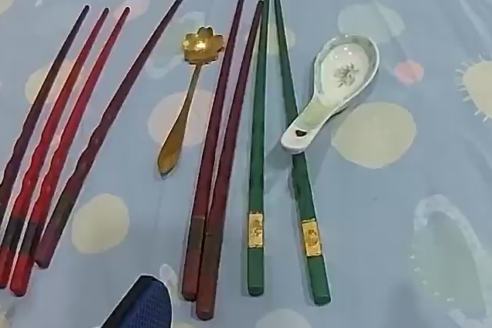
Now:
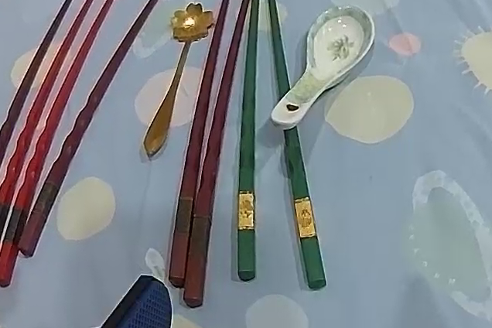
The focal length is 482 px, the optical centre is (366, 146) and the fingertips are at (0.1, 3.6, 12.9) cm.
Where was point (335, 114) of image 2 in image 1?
[340, 139]
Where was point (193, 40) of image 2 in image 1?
[204, 63]
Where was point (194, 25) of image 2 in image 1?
[205, 48]
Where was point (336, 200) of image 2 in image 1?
[341, 222]
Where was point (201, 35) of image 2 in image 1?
[212, 59]
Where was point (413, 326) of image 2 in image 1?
out of view
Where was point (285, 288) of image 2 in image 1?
[293, 303]
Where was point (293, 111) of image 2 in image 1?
[302, 137]
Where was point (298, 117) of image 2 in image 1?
[306, 143]
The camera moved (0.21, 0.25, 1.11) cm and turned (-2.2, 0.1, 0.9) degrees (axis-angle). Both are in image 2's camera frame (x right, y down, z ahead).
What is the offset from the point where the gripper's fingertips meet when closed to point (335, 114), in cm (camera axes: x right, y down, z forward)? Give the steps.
Match in image 1: (340, 139)
Lens distortion: small
With the camera's turn undone = (340, 139) rotated by (2.2, -0.1, -0.9) degrees = (339, 121)
Disparity in y = 121 − 114 = 7 px, too small to triangulate
Depth ≈ 24.3 cm
Right of the camera = (x − centre x) × depth / focal length = (335 − 366) × 24.3 / 482 = -1.6 cm
Down from the camera = (y − centre y) × depth / focal length = (114 − 146) × 24.3 / 482 = -1.6 cm
From the fingertips = (right, down, depth) − fingertips = (-1.6, -1.6, 24.3) − (0.1, 3.6, 12.9) = (-1.7, -5.2, 11.4) cm
Between the fingers? no
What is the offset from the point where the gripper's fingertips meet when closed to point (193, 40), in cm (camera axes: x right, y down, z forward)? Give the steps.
Match in image 1: (204, 63)
Lens distortion: too large to triangulate
Depth ≈ 27.9 cm
Right of the camera ≈ -10.7 cm
Down from the camera ≈ -6.6 cm
From the fingertips = (right, down, depth) − fingertips = (-10.7, -6.6, 27.9) − (0.1, 3.6, 12.9) = (-10.8, -10.2, 15.0) cm
Between the fingers? no
